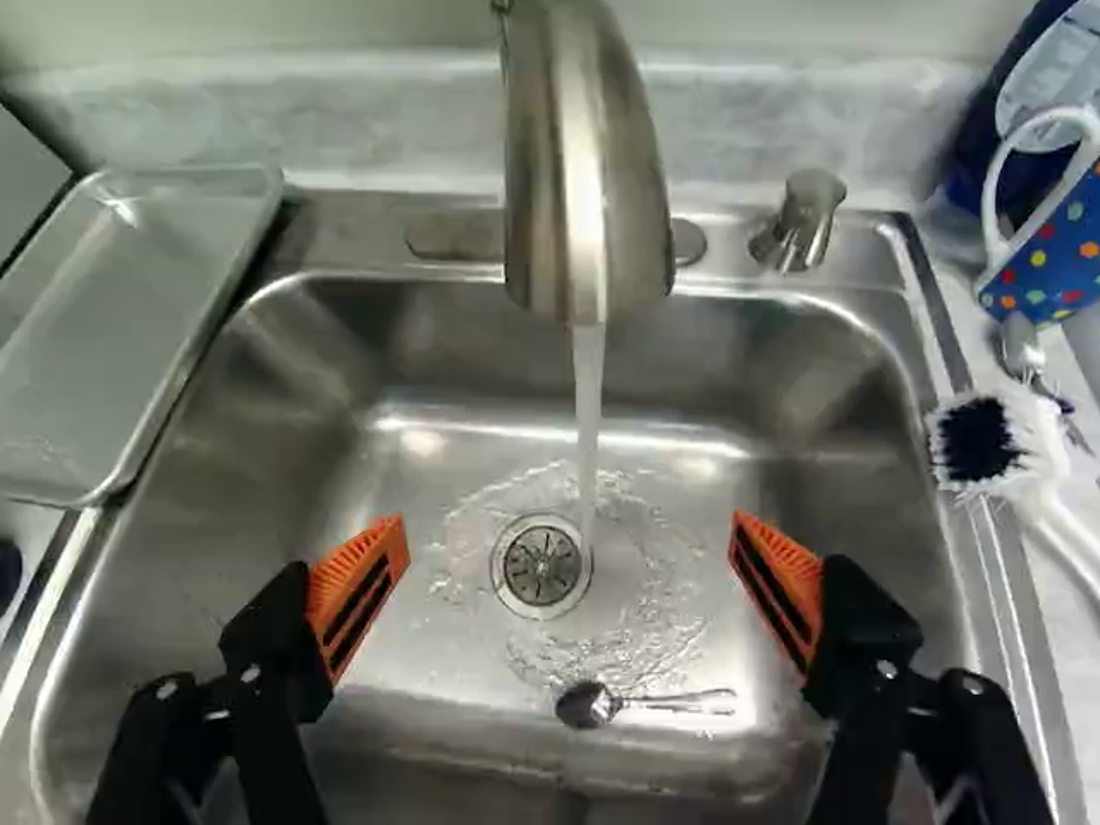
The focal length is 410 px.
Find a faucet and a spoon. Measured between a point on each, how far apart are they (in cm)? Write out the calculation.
Faucet: at (586, 222), depth ≈ 10.8 cm
Spoon: at (586, 705), depth ≈ 40.2 cm
Difference in the image plane ≈ 32.6 cm
Depth difference = 40.2 - 10.8 = 29.4 cm
Straight-line distance = sqrt(difference in the image plane^2 + depth difference^2) = sqrt(32.6^2 + 29.4^2) = 43.9 cm
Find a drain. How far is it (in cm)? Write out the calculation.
Pixel: (540, 562)
Opposite edges: (541, 514), (541, 617)
Size in the image = 617 - 514 = 103 px
Actual size ≈ 10.9 cm
Distance from the camera = focal length * actual size / size in the image = 410 * 10.9 / 103 = 43.4 cm
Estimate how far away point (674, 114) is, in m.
0.33
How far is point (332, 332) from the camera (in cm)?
40.1
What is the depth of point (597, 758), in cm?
37.9
